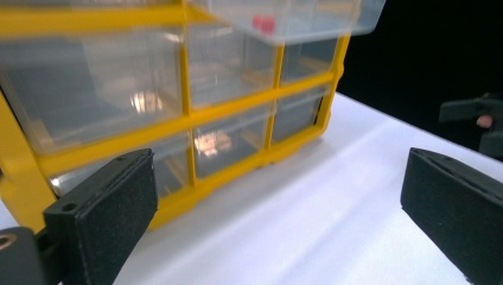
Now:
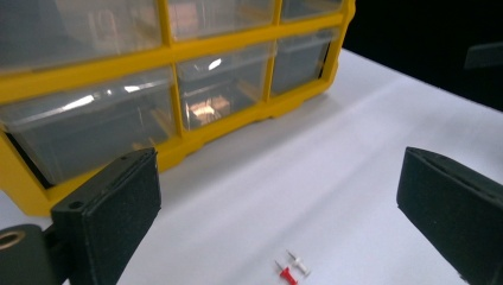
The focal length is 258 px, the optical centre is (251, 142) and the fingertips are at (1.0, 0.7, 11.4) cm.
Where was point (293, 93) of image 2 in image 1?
[291, 140]
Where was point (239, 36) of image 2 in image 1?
[244, 101]
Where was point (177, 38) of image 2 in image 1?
[194, 107]
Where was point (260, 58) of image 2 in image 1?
[262, 117]
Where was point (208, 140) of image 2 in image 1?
[216, 188]
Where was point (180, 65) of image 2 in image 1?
[196, 128]
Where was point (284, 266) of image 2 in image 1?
out of view
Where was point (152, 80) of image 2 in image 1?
[173, 140]
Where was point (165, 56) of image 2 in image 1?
[185, 123]
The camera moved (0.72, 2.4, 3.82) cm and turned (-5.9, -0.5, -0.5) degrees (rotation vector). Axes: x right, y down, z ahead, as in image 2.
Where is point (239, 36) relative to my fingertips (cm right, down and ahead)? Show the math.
Same point in image 1: (244, 101)
Lens distortion: small
With the camera's turn undone = (244, 101) rotated by (5.9, 0.5, 0.5) degrees = (247, 73)
Shift in y = 73 - 36 = 37 px
Pixels from centre = 73 - 142 = -69 px
Depth = (focal length * move down - pixels from centre * move ahead) / shift = (258 * 2.4 - (-69) * 3.82) / 37 = (619.2 - (-263.58)) / 37 = 882.78 / 37 = 23.9 cm
Right of the camera = (x - centre x) * depth / focal length = (239 - 251) * 23.9 / 258 = -1.1 cm
Down from the camera = (y - centre y) * depth / focal length = (36 - 142) * 23.9 / 258 = -9.8 cm
From the fingertips = (right, down, depth) - fingertips = (-1.1, -9.8, 23.9) - (1.0, 0.7, 11.4) = (-2.1, -10.5, 12.5) cm
If I closed now, would that point be between the fingertips? no
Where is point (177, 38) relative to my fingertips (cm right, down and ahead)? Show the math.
Same point in image 1: (194, 107)
Lens distortion: small
With the camera's turn undone = (194, 107) rotated by (5.9, 0.5, 0.5) degrees = (196, 79)
Shift in y = 79 - 38 = 41 px
Pixels from centre = 79 - 142 = -63 px
Depth = (focal length * move down - pixels from centre * move ahead) / shift = (258 * 2.4 - (-63) * 3.82) / 41 = (619.2 - (-240.66)) / 41 = 859.86 / 41 = 21.0 cm
Right of the camera = (x - centre x) * depth / focal length = (177 - 251) * 21.0 / 258 = -6.0 cm
Down from the camera = (y - centre y) * depth / focal length = (38 - 142) * 21.0 / 258 = -8.5 cm
From the fingertips = (right, down, depth) - fingertips = (-6.0, -8.5, 21.0) - (1.0, 0.7, 11.4) = (-7.0, -9.2, 9.6) cm
If I closed now, would that point be between the fingertips? no
